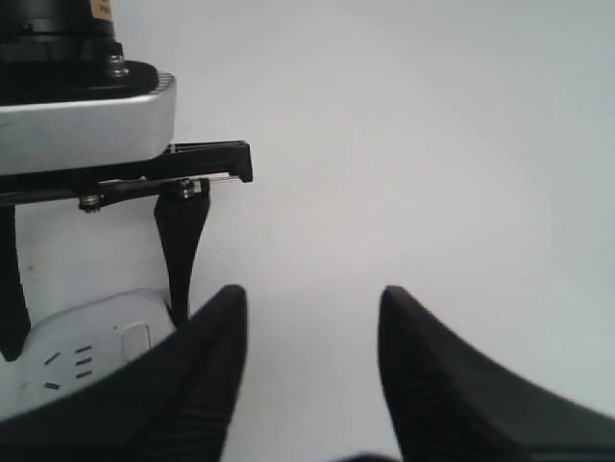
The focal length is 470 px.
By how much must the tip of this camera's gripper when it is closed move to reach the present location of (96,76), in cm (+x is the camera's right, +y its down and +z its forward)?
(-6.4, -7.4, 2.2)

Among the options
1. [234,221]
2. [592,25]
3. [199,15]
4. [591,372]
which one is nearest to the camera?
[591,372]

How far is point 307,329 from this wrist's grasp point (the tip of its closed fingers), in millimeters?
144

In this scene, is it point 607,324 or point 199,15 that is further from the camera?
point 199,15

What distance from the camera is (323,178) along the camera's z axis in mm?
334

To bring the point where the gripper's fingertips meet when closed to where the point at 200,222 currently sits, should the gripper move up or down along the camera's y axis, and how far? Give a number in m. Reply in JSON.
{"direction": "up", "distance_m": 0.029}

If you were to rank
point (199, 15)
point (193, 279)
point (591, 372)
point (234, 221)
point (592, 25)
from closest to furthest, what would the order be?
1. point (591, 372)
2. point (193, 279)
3. point (234, 221)
4. point (592, 25)
5. point (199, 15)

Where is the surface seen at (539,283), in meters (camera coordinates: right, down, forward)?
(0.132, 0.041, 0.271)

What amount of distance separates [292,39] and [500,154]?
22.2cm

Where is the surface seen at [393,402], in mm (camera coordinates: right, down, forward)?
(19, 42, 106)

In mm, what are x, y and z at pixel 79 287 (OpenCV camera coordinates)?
(-137, 46, 288)

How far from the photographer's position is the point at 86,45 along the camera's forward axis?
0.163 metres

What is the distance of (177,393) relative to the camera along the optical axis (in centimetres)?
6.8

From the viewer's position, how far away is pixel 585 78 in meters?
0.385

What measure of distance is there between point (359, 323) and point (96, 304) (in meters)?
0.139

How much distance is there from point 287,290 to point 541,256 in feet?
0.497

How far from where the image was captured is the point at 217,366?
9.0 cm

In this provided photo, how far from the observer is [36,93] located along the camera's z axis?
0.438ft

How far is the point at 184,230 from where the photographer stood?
221 millimetres

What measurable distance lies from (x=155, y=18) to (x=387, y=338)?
474 mm

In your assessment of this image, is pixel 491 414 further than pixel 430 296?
No

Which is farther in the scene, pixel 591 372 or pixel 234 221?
pixel 234 221

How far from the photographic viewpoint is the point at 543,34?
1.410 ft

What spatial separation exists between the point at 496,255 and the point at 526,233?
0.027 m

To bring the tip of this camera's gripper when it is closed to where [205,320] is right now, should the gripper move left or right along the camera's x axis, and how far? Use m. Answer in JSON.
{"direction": "left", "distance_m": 0.022}

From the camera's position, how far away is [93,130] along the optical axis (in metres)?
0.143

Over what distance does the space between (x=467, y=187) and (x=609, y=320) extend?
0.369ft
